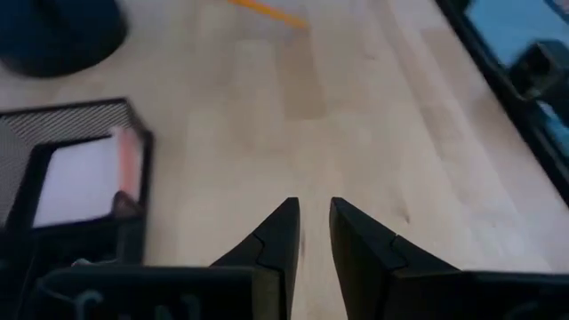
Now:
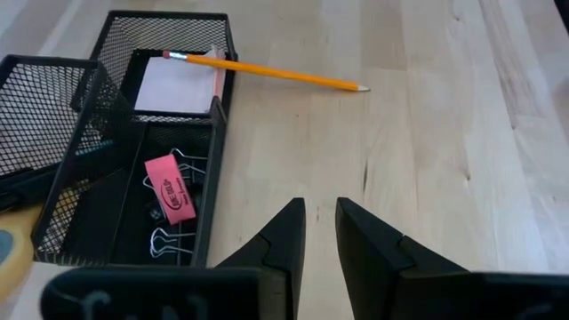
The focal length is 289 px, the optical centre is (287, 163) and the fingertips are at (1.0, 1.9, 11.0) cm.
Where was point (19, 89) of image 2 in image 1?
out of view
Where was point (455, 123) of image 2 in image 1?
[384, 162]
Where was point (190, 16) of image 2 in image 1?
[87, 105]
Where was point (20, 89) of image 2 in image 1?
out of view
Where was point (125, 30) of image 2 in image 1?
[17, 132]
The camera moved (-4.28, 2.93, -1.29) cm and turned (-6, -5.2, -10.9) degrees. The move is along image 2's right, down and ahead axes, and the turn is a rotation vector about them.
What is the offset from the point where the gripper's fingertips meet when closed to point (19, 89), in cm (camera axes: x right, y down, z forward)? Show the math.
Same point in image 1: out of view, so can't triangulate
Depth ≈ 16.3 cm
Right of the camera ≈ -15.3 cm
Down from the camera ≈ -4.2 cm
From the fingertips = (right, down, depth) − fingertips = (-15.3, -4.2, 16.3) − (1.0, 1.9, 11.0) = (-16.3, -6.1, 5.3) cm
Would the fingertips close on that exact spot? no
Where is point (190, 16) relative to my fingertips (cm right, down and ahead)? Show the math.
Same point in image 1: (87, 105)
Lens distortion: small
Without the rotation = (87, 105) rotated by (6, 5.2, 10.9) degrees = (134, 43)
Parallax in x = 134 − 190 = -56 px
Pixels from centre = 134 − 287 = -153 px
Depth = (focal length × move right − pixels from centre × move ahead) ÷ parallax = (289 × (-4.28) − (-153) × (-1.29)) ÷ (-56) = (-1236.92 − 197.37) ÷ (-56) = -1434.29 ÷ (-56) = 25.6 cm
Right of the camera = (x − centre x) × depth ÷ focal length = (190 − 287) × 25.6 ÷ 289 = -8.6 cm
Down from the camera = (y − centre y) × depth ÷ focal length = (16 − 163) × 25.6 ÷ 289 = -13.0 cm
From the fingertips = (right, down, depth) − fingertips = (-8.6, -13.0, 25.6) − (1.0, 1.9, 11.0) = (-9.6, -14.9, 14.6) cm
Would the fingertips close on that exact spot? no
